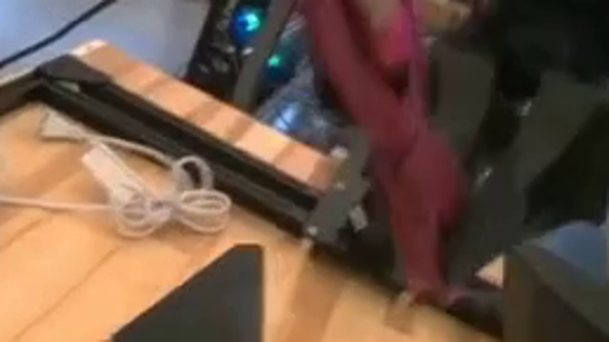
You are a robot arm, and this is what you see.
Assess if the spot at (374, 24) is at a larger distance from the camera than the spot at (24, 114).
No.
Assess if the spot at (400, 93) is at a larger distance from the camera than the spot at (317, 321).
No.
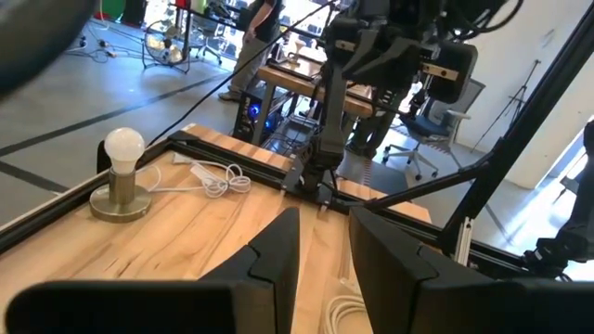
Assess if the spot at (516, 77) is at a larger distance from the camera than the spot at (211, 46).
No.
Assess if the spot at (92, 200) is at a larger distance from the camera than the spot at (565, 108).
No.
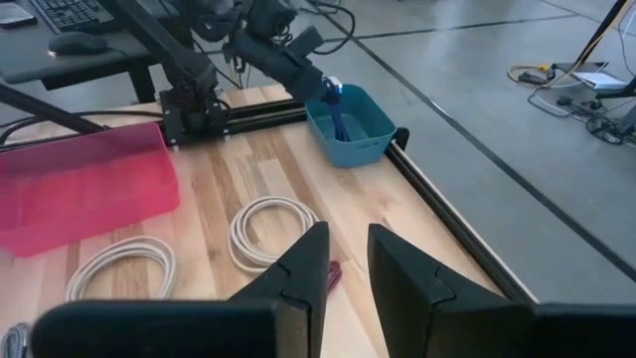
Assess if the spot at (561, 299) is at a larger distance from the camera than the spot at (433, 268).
Yes.
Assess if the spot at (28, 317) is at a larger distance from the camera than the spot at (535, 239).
No.
